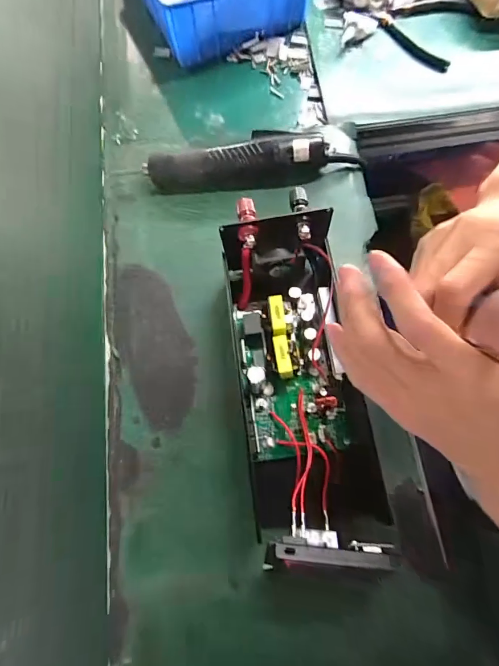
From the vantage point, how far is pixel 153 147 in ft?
1.570

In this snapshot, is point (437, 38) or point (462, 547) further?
point (437, 38)

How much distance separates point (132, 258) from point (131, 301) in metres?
0.053

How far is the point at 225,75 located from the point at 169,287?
1.041ft

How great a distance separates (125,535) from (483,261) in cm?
33.9

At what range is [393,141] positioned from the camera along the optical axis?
0.493 m

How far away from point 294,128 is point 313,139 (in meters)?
0.068

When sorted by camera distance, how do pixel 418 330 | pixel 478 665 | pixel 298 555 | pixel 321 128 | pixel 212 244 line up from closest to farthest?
pixel 418 330, pixel 298 555, pixel 478 665, pixel 212 244, pixel 321 128

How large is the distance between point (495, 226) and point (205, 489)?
11.91 inches

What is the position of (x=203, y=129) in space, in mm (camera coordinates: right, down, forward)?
(-57, -255, 474)

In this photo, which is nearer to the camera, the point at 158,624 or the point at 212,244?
the point at 158,624

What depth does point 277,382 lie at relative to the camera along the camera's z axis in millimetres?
357

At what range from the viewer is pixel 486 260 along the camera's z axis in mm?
204

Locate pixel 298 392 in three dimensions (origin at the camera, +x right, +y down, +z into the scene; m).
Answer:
(0.045, 0.055, 0.353)

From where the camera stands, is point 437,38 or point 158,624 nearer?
point 158,624

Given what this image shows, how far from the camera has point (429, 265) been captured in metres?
0.230

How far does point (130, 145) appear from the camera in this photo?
1.558 feet

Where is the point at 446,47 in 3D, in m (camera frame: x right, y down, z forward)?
(0.258, -0.373, 0.496)

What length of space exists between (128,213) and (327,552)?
15.28 inches

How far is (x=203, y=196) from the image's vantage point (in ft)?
1.439

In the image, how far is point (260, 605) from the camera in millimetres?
310

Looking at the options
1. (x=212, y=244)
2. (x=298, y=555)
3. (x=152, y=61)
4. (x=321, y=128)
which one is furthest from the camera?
(x=152, y=61)

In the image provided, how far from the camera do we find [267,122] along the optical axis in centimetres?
47.4
